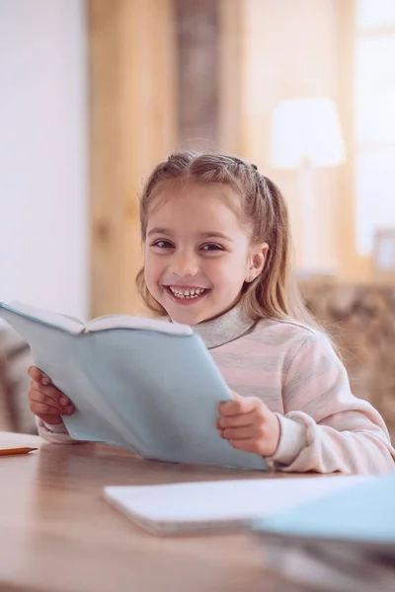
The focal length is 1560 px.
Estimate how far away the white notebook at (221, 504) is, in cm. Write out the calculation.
Endpoints: (103, 494), (373, 479)
Actual size ≈ 20.8 cm
Apparent size = √((373 − 103)² + (494 − 479)²) = 270 px
Distance from the camera = focal length × actual size ÷ apparent size = 1560 × 20.8 ÷ 270 = 120.2 cm
